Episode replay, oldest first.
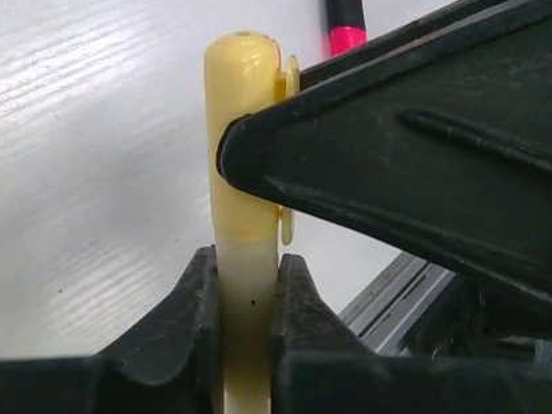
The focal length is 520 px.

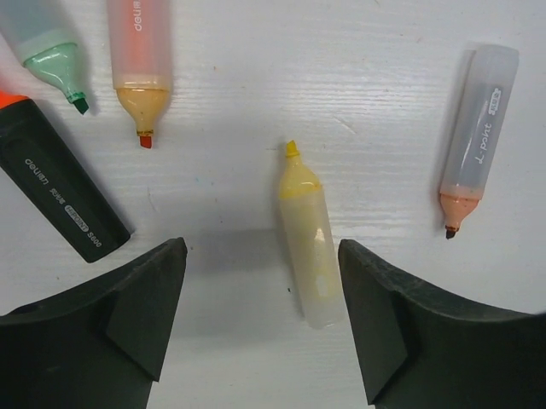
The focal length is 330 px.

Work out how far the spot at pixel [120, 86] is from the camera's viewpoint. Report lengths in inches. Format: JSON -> {"result_in": 5.5}
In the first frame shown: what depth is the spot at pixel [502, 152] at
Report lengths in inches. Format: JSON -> {"result_in": 3.7}
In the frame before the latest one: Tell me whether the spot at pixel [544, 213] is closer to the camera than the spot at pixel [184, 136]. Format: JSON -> {"result": true}
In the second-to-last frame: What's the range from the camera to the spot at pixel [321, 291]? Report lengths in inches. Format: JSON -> {"result_in": 12.7}
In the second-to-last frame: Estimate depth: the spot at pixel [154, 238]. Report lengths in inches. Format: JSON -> {"result_in": 10.2}
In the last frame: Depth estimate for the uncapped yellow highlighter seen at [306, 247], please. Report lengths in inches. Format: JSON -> {"result_in": 6.7}
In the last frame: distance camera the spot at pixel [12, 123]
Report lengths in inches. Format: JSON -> {"result_in": 5.3}
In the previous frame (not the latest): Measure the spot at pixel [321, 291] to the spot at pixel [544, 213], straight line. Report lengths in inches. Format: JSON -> {"result_in": 9.1}
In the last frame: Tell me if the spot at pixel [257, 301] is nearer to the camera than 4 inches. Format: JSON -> {"result": false}
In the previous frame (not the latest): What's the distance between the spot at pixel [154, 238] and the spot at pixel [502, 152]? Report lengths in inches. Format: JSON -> {"result_in": 7.7}
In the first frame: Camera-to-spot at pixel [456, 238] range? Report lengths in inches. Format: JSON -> {"result_in": 4.0}
